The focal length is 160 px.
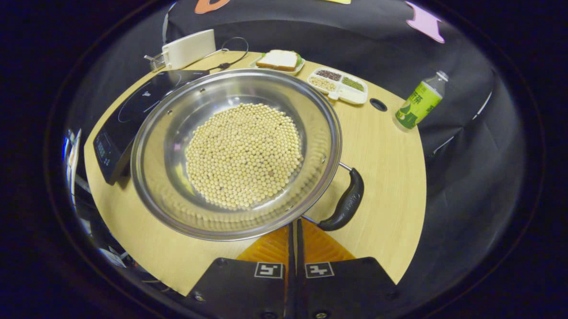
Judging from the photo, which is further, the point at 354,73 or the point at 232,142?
the point at 354,73

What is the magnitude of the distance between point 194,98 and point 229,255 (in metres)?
0.277

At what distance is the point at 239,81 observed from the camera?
0.224 meters

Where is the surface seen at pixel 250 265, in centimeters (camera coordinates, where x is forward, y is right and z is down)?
(6.4, -1.9, 6.6)

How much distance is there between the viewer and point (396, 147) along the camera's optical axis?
0.266m

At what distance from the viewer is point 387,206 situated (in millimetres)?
199

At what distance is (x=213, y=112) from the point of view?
0.772 feet

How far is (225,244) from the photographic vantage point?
0.525 feet

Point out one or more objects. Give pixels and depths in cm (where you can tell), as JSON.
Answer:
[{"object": "induction cooktop", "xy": [128, 114]}, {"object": "pot", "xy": [176, 128], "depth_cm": 20.6}]

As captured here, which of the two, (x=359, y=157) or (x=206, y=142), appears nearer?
(x=206, y=142)

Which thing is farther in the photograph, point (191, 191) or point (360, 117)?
point (360, 117)

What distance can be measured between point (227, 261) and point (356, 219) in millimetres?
186

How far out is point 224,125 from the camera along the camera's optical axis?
23.0 cm

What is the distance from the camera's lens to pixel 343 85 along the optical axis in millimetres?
336

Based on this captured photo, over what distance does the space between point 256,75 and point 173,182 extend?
0.740ft

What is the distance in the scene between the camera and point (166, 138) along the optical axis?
19.2cm

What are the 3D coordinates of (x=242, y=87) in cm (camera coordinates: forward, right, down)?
(23.2, -7.3, -14.0)

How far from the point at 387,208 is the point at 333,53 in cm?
63.1
